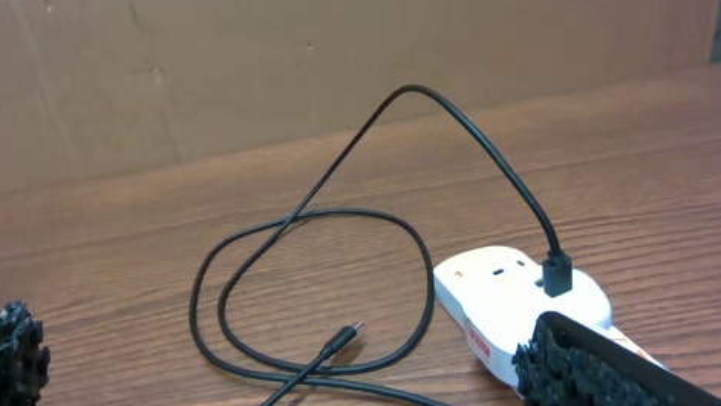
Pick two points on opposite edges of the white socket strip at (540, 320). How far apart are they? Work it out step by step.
Actual size ≈ 7.1 cm
Endpoints: (484, 365), (593, 280)
Size in the image = √((593 − 484)² + (365 − 280)²) = 138 px
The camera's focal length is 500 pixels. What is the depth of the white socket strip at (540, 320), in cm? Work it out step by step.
Distance from the camera = focal length × actual size ÷ size in the image = 500 × 7.1 ÷ 138 = 25.7 cm
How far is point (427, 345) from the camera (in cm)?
31.0
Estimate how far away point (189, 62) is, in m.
0.602
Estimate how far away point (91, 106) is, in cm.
62.8
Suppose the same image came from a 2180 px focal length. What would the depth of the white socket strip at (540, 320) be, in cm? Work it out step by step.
Distance from the camera = focal length × actual size ÷ size in the image = 2180 × 7.1 ÷ 138 = 112.2 cm
